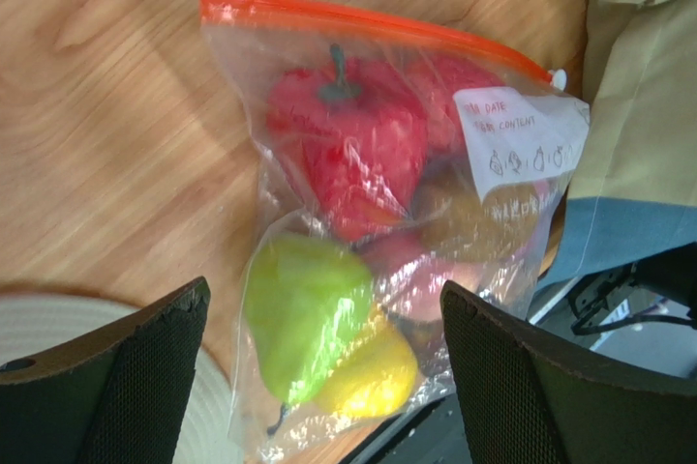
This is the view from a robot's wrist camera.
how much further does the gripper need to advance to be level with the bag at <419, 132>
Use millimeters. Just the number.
79
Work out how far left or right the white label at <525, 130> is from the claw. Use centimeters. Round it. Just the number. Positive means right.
10
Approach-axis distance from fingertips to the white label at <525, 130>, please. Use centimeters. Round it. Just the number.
10
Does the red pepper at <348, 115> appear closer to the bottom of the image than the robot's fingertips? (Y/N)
N
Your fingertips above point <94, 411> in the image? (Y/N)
Y
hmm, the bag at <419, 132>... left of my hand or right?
right
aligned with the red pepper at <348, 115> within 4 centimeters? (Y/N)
Y
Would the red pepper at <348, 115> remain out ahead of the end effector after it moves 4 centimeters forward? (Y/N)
Y
